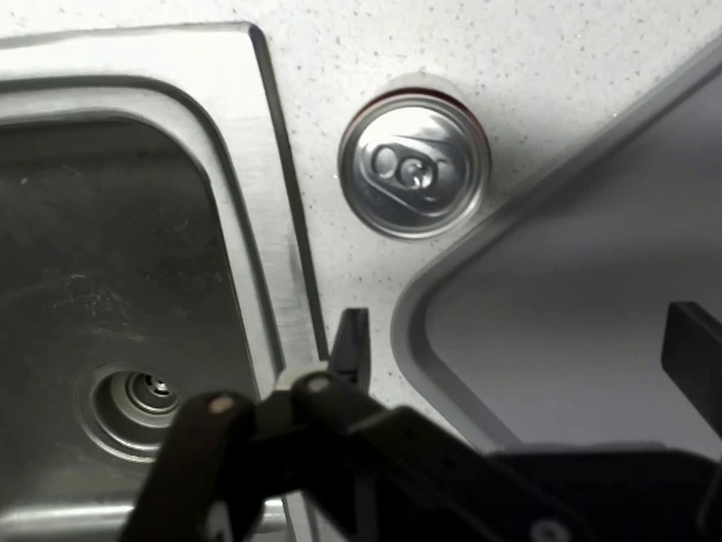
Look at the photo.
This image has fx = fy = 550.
Q: What gripper opening do I need for the silver can near [414, 147] in centimeters?
A: 5.5 cm.
